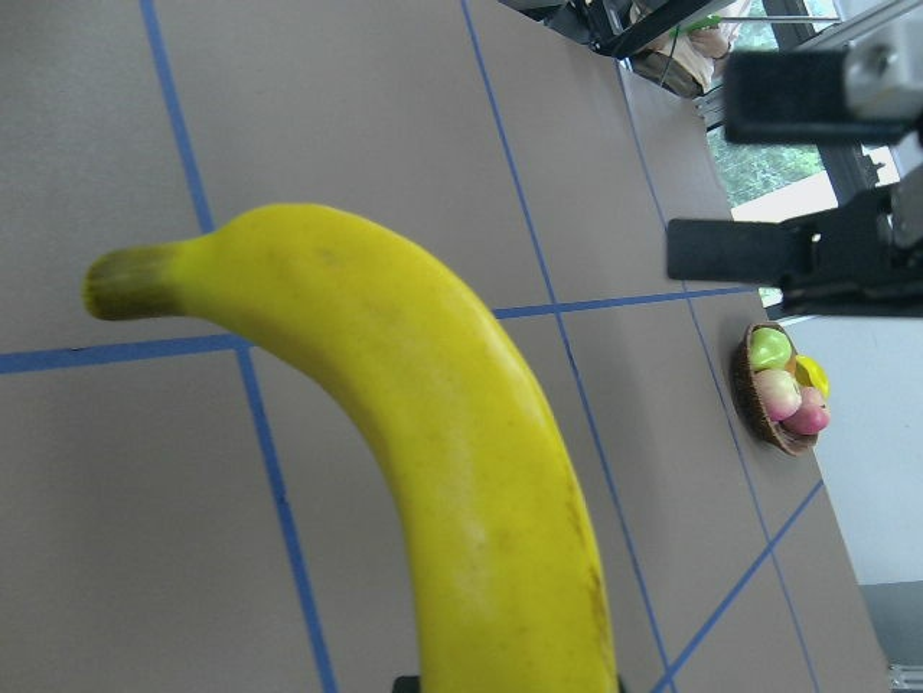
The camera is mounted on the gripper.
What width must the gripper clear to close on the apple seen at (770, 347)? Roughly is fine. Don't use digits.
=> seven centimetres
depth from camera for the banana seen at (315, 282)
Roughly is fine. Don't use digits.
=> thirteen centimetres
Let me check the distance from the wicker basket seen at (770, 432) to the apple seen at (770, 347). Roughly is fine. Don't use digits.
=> fourteen centimetres
